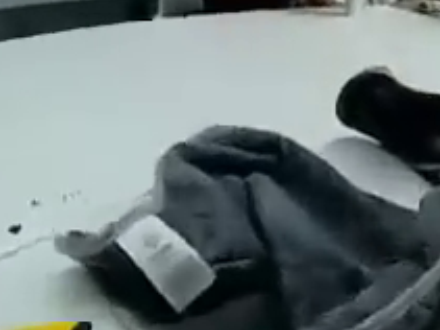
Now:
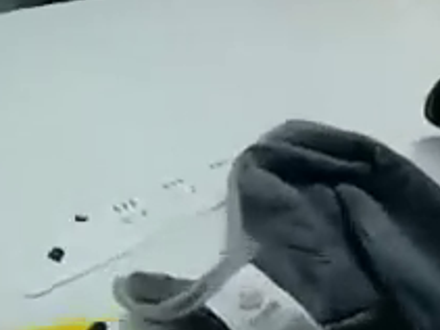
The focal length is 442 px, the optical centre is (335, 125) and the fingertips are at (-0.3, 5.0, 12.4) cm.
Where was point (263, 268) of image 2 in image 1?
[165, 220]
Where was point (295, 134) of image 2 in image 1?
[216, 135]
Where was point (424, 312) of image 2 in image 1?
[292, 253]
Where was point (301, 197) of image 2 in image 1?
[214, 183]
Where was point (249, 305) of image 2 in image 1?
[150, 244]
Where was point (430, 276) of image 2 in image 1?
[310, 233]
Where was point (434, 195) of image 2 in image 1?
[333, 179]
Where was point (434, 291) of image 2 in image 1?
[309, 242]
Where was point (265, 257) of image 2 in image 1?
[172, 217]
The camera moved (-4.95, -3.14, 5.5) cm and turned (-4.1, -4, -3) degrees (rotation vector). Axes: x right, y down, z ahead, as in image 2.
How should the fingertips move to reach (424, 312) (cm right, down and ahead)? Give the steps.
Match in image 1: (292, 253)
Lens distortion: too large to triangulate
Depth by eye ≈ 17.6 cm
Right of the camera ≈ 3.8 cm
Down from the camera ≈ 8.0 cm
Offset = (right, down, depth) - fingertips = (3.8, 8.0, 17.6) - (-0.3, 5.0, 12.4) = (4.1, 3.0, 5.2) cm
Between the fingers? no
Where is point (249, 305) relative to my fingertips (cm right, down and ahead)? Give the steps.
Match in image 1: (150, 244)
Lens distortion: large, but it has little effect on this depth
Corrected for the turn = (150, 244) rotated by (4.1, 4, 3) degrees = (183, 199)
Disparity in y = 199 - 305 = -106 px
Pixels from centre = 199 - 125 = 74 px
Depth = (focal length · move down - pixels from centre · move ahead) / disparity = (442 · (-3.14) - 74 · 5.5) / (-106) = (-1387.88 - 407) / (-106) = -1794.88 / (-106) = 16.9 cm
Right of the camera ≈ -3.6 cm
Down from the camera ≈ 7.5 cm
Offset = (right, down, depth) - fingertips = (-3.6, 7.5, 16.9) - (-0.3, 5.0, 12.4) = (-3.3, 2.5, 4.5) cm
Between the fingers? no
